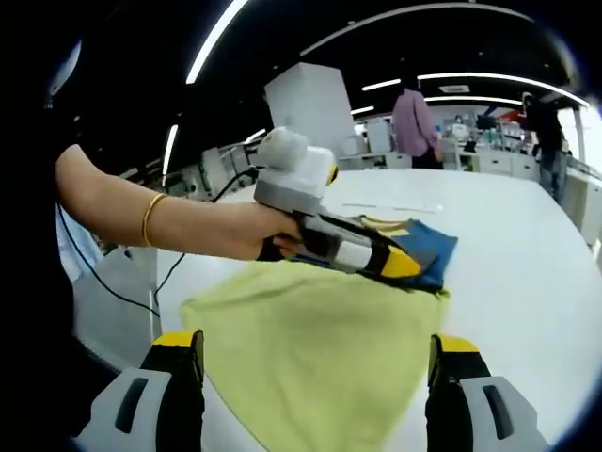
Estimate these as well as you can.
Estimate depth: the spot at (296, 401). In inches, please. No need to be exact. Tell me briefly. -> It's about 5 in away.
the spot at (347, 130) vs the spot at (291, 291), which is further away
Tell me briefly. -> The spot at (347, 130), I'd say.
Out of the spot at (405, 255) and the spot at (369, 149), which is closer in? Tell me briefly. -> The spot at (405, 255) is closer.
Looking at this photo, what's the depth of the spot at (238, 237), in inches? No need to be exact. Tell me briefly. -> Close to 7 in.
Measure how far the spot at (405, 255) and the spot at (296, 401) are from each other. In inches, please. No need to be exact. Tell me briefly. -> Just about 7 in.
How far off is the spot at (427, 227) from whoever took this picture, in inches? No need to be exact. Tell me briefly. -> Roughly 13 in.
